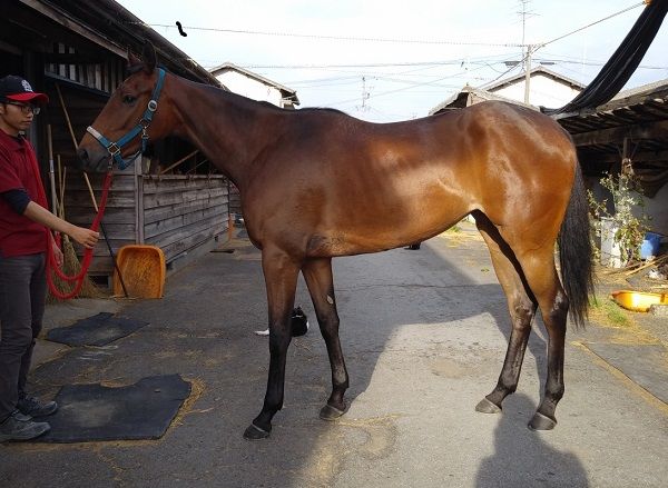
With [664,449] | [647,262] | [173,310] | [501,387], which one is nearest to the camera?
[664,449]

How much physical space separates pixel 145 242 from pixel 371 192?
180 inches

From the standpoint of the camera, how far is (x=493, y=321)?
211 inches

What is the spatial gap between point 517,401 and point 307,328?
81.6 inches

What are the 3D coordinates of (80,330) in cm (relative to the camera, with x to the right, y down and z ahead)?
(-236, 81, 478)

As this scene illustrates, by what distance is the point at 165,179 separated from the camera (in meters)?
7.49

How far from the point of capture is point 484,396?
345 cm

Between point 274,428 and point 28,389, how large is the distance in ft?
5.82

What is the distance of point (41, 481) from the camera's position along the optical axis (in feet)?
7.88

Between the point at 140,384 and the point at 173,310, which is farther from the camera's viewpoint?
the point at 173,310

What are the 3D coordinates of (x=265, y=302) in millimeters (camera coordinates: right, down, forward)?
(-819, 706, 6137)

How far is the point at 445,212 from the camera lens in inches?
121

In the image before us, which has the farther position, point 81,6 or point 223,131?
point 81,6

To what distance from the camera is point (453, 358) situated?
424cm

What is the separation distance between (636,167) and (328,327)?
938 centimetres

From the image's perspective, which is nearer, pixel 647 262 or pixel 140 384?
pixel 140 384

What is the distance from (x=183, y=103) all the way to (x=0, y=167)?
40.8 inches

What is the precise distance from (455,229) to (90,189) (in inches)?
474

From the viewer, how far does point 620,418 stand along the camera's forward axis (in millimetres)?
3154

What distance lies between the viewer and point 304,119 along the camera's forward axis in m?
3.11

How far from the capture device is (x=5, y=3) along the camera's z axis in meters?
3.78

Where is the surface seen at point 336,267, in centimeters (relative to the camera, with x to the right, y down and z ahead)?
(5, 40, 880)

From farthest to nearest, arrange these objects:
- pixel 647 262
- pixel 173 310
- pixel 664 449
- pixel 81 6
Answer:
1. pixel 647 262
2. pixel 173 310
3. pixel 81 6
4. pixel 664 449
